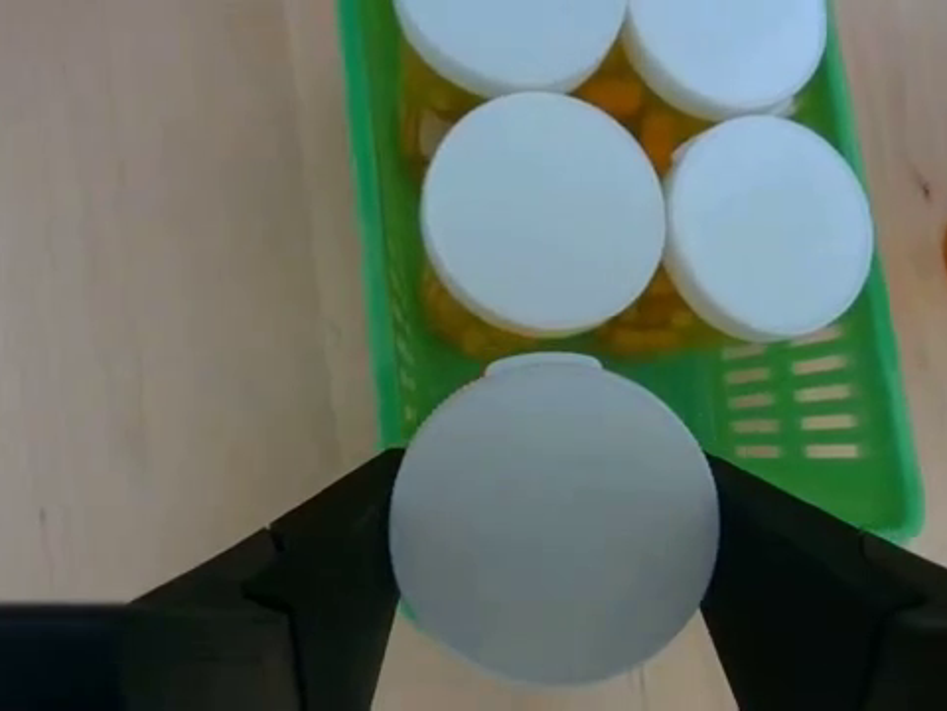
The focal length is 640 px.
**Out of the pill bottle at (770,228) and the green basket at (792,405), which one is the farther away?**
The green basket.

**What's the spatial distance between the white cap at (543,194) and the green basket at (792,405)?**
9.0 cm.

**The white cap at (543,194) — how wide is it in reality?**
4.6 cm.

